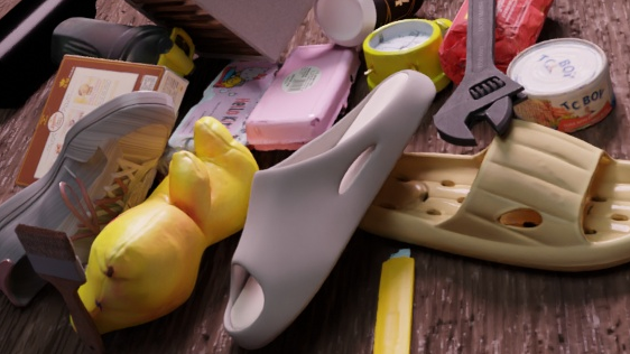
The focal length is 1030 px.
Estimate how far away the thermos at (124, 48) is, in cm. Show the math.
Opposite edges: (52, 37), (195, 55)
Physical size across the view ≈ 16.1 cm
Apparent size = √((195 - 52)² + (55 - 37)²) = 144 px
Depth = focal length · physical size / apparent size = 1030 · 16.1 / 144 = 115.2 cm
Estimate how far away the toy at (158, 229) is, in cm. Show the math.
Opposite edges: (247, 147), (93, 322)
Physical size across the view ≈ 19.1 cm
Apparent size = √((247 - 93)² + (322 - 147)²) = 233 px
Depth = focal length · physical size / apparent size = 1030 · 19.1 / 233 = 84.4 cm
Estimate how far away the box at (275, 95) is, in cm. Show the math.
Opposite edges: (170, 150), (358, 64)
Physical size across the view ≈ 19.9 cm
Apparent size = √((358 - 170)² + (150 - 64)²) = 207 px
Depth = focal length · physical size / apparent size = 1030 · 19.9 / 207 = 99.0 cm
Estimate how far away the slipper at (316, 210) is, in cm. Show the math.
Opposite edges: (407, 71), (240, 347)
Physical size across the view ≈ 24.9 cm
Apparent size = √((407 - 240)² + (347 - 71)²) = 323 px
Depth = focal length · physical size / apparent size = 1030 · 24.9 / 323 = 79.4 cm
